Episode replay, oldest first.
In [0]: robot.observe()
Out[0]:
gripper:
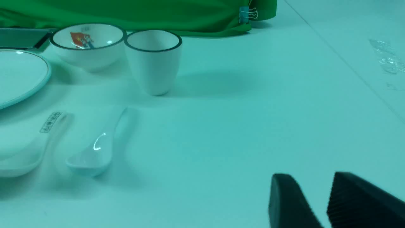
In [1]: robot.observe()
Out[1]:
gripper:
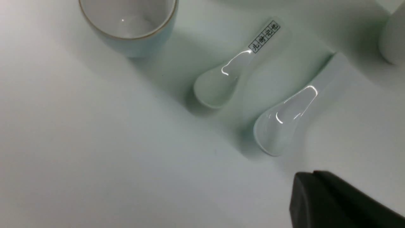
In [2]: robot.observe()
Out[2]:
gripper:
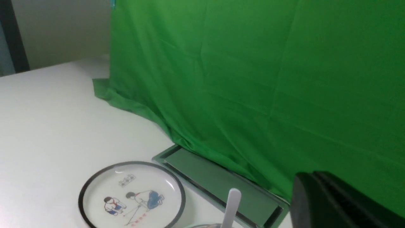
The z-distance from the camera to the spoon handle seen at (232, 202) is 42.2 centimetres.
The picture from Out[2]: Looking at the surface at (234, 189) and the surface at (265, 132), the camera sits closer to the surface at (234, 189).
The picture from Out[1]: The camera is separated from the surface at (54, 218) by 25.5 centimetres.
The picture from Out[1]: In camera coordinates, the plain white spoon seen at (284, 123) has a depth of 29.8 centimetres.
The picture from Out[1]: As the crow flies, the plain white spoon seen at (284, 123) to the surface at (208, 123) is 8.0 centimetres.
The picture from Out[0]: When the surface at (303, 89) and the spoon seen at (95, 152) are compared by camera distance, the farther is the surface at (303, 89).
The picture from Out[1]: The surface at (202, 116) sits 28.9 centimetres from the camera.
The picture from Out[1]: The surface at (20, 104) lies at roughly 26.8 centimetres from the camera.
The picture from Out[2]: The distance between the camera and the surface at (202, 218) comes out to 54.8 centimetres.
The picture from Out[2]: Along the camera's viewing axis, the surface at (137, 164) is 61.3 centimetres out.
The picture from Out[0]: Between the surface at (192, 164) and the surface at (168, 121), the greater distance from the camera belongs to the surface at (168, 121).
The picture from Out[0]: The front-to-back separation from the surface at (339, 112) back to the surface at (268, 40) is 22.8 centimetres.
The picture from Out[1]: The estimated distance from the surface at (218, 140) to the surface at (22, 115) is 18.5 centimetres.
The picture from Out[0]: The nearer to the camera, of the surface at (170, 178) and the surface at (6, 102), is the surface at (170, 178).
